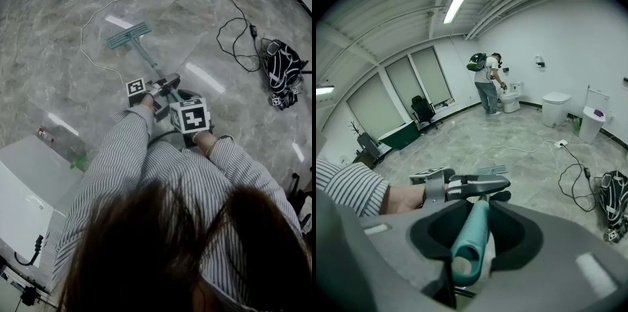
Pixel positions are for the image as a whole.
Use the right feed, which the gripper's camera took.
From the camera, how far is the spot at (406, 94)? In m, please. 2.35
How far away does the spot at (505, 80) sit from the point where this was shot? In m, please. 2.34
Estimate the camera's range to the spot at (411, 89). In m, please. 2.33
